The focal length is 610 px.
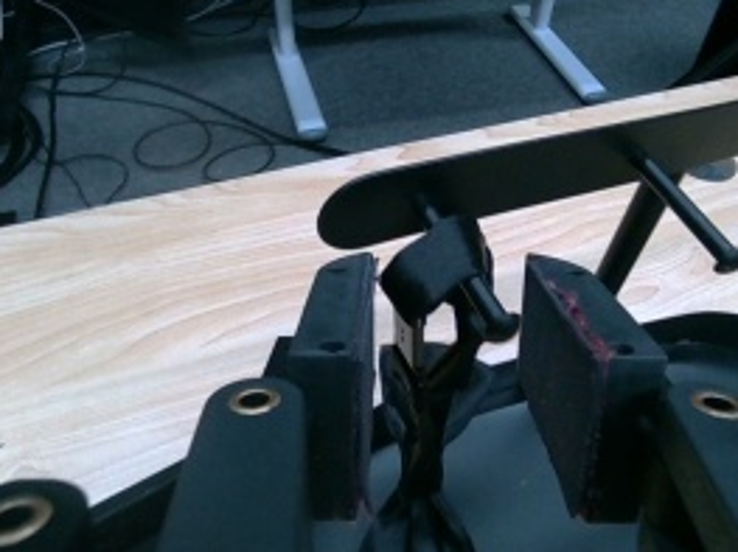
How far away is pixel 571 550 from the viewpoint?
10.76 inches

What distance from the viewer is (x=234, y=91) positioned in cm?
156.3

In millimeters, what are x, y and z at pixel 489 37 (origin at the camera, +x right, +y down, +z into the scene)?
(352, -695, 1755)

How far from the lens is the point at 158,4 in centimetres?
139.3

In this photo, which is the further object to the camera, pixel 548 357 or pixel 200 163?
pixel 200 163

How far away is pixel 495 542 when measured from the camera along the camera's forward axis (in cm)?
27.6

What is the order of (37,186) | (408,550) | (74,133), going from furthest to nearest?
1. (74,133)
2. (37,186)
3. (408,550)

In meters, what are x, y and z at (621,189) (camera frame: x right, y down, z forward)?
(0.181, -0.062, 0.429)

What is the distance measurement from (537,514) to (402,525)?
0.309 feet

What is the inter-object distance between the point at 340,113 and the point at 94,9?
67.8 cm

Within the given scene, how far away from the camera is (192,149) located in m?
1.415

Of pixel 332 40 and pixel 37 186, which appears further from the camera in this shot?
pixel 332 40

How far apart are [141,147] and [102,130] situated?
12.0 centimetres

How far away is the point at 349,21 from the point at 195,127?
2.063 ft

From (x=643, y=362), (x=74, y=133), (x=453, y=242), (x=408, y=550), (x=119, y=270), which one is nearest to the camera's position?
(x=643, y=362)

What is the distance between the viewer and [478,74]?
163.8 cm

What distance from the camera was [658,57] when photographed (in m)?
1.709

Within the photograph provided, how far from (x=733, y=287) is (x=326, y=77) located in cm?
138.9

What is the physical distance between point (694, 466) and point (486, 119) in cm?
153.7

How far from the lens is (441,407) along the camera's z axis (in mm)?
194

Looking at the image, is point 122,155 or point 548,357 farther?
point 122,155

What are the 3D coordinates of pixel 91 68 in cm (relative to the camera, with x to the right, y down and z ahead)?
(-72.6, -54.4, 161.1)

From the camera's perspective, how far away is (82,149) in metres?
1.407
